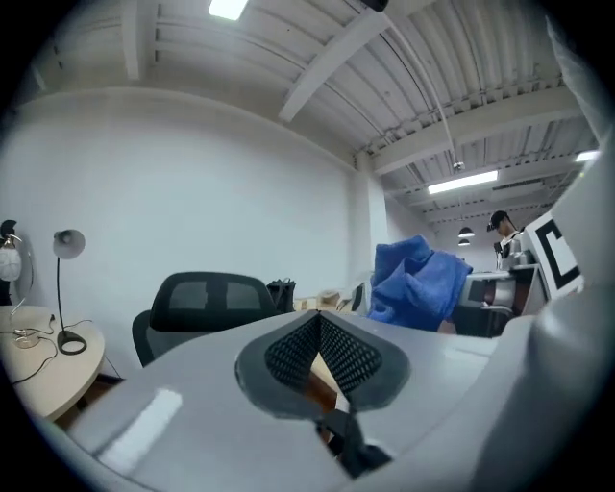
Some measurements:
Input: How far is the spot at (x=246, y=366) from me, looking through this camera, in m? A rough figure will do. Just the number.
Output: 0.05
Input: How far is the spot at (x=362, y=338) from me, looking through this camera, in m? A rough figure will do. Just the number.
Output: 0.07
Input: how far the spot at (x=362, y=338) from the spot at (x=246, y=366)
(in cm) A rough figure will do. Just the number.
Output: 6
